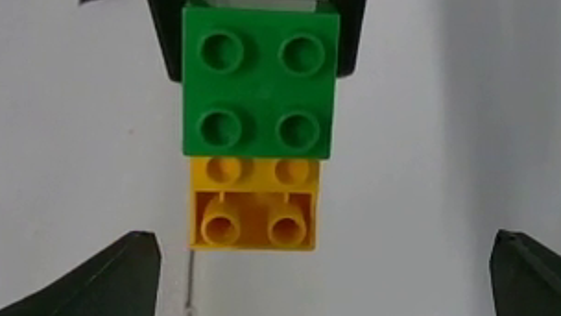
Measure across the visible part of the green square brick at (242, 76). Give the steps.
True size ≈ 3.1 cm
Edge pixels: (184, 75), (335, 78)
Size in the image = sqrt((335 - 184)^2 + (78 - 75)^2) = 151 px
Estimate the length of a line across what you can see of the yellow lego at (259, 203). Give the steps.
True size ≈ 2.9 cm
Edge pixels: (193, 202), (317, 205)
Size in the image = sqrt((317 - 193)^2 + (205 - 202)^2) = 124 px
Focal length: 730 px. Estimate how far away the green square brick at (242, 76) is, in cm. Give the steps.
Depth = focal length * true size / size in the image = 730 * 3.1 / 151 = 15.0 cm
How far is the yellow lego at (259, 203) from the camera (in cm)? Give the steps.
Depth = focal length * true size / size in the image = 730 * 2.9 / 124 = 17.1 cm
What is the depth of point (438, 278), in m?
0.354
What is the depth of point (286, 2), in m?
0.159
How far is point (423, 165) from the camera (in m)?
0.370
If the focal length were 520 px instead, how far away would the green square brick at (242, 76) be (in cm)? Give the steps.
Depth = focal length * true size / size in the image = 520 * 3.1 / 151 = 10.7 cm
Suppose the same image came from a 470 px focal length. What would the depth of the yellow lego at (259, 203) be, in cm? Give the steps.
Depth = focal length * true size / size in the image = 470 * 2.9 / 124 = 11.0 cm
